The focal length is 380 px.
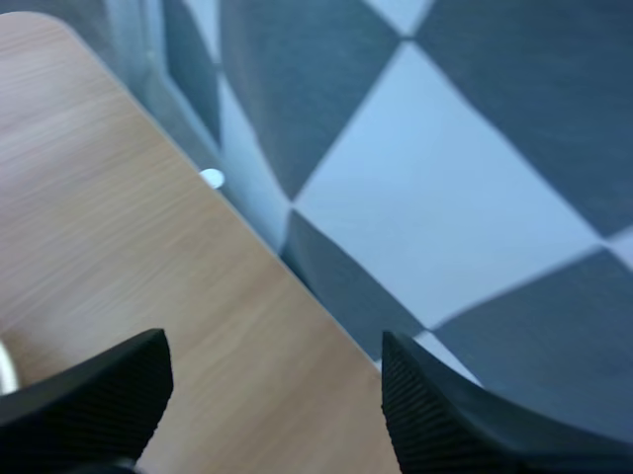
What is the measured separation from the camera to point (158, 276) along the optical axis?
0.323 metres

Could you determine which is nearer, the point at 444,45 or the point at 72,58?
the point at 444,45

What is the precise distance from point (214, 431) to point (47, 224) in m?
0.216

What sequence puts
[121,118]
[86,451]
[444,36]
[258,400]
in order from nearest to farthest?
1. [86,451]
2. [444,36]
3. [258,400]
4. [121,118]

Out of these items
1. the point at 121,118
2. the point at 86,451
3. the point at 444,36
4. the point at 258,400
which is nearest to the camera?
the point at 86,451

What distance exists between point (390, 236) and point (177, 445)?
229 mm

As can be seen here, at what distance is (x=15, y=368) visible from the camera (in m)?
0.276

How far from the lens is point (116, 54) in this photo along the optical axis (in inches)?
19.37

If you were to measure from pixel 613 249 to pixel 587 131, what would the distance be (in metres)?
0.062

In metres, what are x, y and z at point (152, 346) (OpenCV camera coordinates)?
(-0.045, 0.028, 0.103)

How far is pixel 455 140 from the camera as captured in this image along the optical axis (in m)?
0.218

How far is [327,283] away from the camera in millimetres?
368

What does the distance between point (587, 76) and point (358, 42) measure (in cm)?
12.2

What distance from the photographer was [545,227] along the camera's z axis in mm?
208

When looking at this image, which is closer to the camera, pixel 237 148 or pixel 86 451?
pixel 86 451

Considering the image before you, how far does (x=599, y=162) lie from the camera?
17.5cm

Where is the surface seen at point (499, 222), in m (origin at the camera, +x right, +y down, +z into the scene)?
(0.107, -0.011, 0.225)

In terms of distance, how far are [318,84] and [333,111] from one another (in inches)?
0.81

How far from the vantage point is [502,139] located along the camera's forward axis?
0.656 ft

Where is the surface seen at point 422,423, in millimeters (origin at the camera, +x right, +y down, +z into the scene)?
(23, 39, 82)

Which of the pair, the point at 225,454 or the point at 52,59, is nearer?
the point at 225,454

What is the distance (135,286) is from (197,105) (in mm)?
215

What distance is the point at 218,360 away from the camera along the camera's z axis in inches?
12.44
